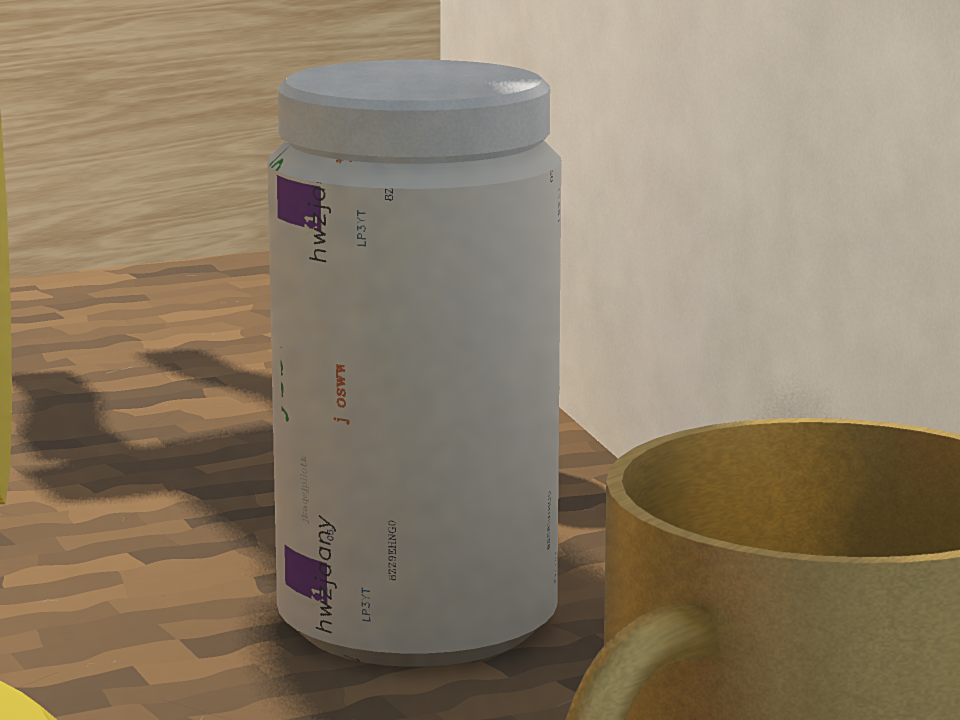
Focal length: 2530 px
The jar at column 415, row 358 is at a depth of 23.8 inches.
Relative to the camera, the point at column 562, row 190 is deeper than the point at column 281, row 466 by 7.7 inches.
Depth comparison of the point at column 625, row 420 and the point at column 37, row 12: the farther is the point at column 37, row 12.
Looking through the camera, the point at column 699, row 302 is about 28.3 inches away.
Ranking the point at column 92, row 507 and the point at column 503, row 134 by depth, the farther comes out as the point at column 92, row 507.
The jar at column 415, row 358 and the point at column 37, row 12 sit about 150.6 inches from each other.
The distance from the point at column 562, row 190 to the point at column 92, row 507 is 7.5 inches.
